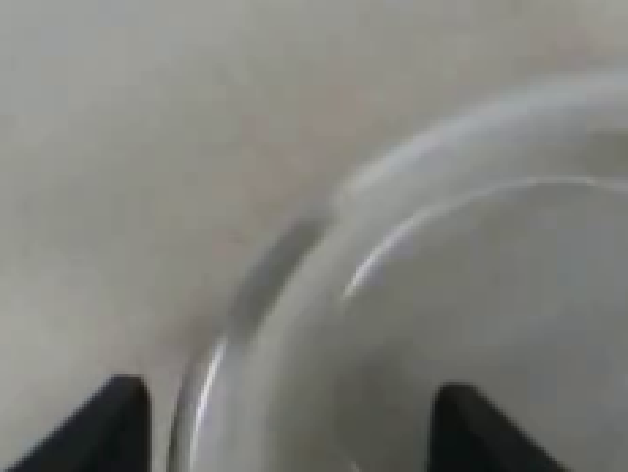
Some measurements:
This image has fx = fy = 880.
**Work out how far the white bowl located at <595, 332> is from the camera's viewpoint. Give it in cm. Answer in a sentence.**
Looking through the camera, the white bowl located at <595, 332> is about 18.4 centimetres away.

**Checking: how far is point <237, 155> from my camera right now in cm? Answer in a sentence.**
Point <237, 155> lies at roughly 16.9 centimetres from the camera.

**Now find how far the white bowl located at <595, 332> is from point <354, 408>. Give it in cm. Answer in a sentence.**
The 3D distance between point <354, 408> and the white bowl located at <595, 332> comes to 5.2 centimetres.

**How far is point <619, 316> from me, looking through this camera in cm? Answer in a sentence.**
The depth of point <619, 316> is 18.4 centimetres.

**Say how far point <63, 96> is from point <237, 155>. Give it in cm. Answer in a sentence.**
Point <63, 96> and point <237, 155> sit about 3.4 centimetres from each other.

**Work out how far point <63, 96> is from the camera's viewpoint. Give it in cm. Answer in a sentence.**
Point <63, 96> has a depth from the camera of 16.2 centimetres.

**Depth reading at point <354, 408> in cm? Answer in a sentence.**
From where the picture was taken, point <354, 408> is about 17.6 centimetres away.

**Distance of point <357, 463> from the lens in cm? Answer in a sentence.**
Looking through the camera, point <357, 463> is about 17.5 centimetres away.

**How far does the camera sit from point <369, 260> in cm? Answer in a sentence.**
From the viewpoint of this photo, point <369, 260> is 16.9 centimetres away.

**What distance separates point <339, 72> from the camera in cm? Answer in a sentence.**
Along the camera's viewing axis, point <339, 72> is 16.6 centimetres out.

